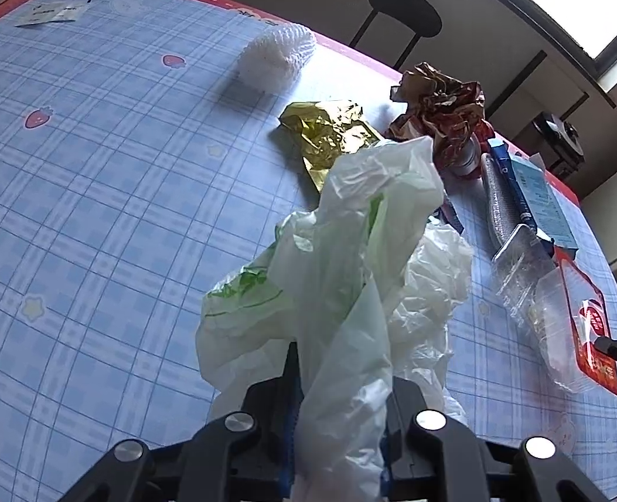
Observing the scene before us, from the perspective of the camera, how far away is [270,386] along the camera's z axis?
9.0 cm

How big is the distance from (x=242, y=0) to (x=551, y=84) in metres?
1.273

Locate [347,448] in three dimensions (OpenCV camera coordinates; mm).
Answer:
(8, 45, 74)

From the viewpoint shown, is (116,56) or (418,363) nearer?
(418,363)

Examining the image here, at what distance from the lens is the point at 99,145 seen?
9.68 inches

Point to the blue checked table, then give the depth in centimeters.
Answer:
[38,194], 20.6 centimeters

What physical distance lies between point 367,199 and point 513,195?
0.386m

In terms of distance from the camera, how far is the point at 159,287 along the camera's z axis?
21.3cm

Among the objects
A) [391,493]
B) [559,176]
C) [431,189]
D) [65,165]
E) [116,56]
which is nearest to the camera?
[391,493]

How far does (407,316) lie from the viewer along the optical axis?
0.108m

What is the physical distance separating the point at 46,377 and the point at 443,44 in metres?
1.435

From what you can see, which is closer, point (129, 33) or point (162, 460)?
point (162, 460)

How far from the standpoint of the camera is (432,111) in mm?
353

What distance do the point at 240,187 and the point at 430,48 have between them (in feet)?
4.028

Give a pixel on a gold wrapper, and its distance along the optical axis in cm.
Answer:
(326, 136), 31.3 cm

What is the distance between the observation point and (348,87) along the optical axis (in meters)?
0.425

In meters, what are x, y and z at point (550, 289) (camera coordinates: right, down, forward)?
(0.247, 0.038, 0.309)

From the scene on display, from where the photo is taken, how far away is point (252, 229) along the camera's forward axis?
0.862ft

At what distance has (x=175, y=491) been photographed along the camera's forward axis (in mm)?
61
